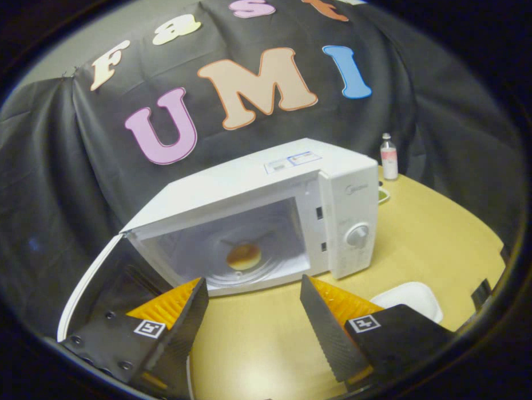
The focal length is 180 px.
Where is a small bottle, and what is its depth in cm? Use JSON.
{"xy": [388, 152], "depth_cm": 46.4}
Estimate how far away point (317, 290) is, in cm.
11.0
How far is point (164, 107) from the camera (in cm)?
51.3
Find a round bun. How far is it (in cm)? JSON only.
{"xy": [243, 256], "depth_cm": 39.5}
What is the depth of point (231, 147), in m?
0.602
